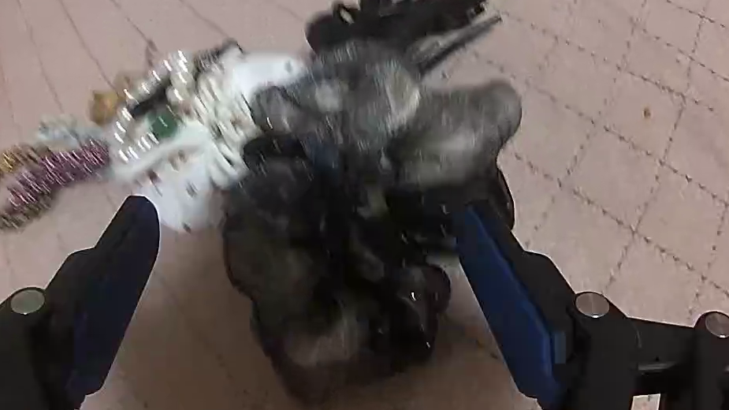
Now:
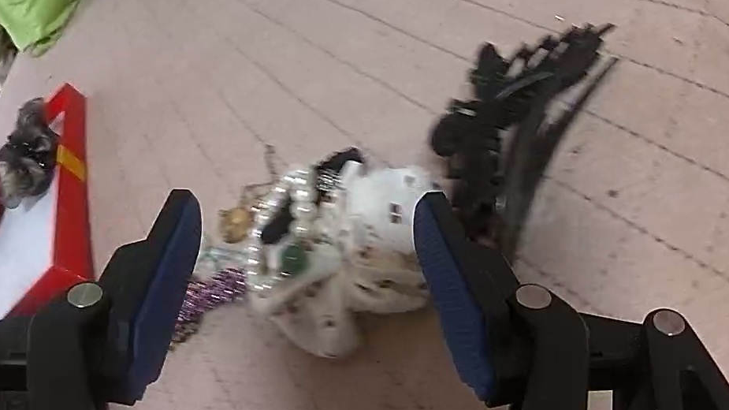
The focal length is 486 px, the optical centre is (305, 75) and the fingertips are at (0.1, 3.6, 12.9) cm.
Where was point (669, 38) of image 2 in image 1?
[547, 4]
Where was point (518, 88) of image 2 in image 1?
[399, 12]
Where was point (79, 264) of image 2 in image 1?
out of view
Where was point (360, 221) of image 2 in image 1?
[236, 97]
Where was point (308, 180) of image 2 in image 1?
[189, 59]
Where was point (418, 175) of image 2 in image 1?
[295, 64]
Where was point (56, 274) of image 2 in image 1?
out of view
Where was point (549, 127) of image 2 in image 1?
[424, 56]
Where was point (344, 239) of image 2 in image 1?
[218, 110]
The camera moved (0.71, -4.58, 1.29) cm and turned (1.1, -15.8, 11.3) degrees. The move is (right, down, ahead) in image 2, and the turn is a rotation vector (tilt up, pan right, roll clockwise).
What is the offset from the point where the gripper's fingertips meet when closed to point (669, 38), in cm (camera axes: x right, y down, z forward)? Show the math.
Same point in image 1: (547, 4)
Lens distortion: too large to triangulate
Estimated depth ≈ 17.4 cm
Right of the camera ≈ 16.5 cm
Down from the camera ≈ -1.7 cm
From the fingertips = (right, down, depth) − fingertips = (16.5, -1.7, 17.4) − (0.1, 3.6, 12.9) = (16.4, -5.3, 4.5) cm
Between the fingers? no
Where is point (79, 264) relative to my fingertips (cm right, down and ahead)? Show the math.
Same point in image 1: out of view, so can't triangulate
Estimated depth ≈ 29.9 cm
Right of the camera ≈ -16.0 cm
Down from the camera ≈ 13.4 cm
From the fingertips = (right, down, depth) − fingertips = (-16.0, 13.4, 29.9) − (0.1, 3.6, 12.9) = (-16.1, 9.8, 17.0) cm
Between the fingers? no
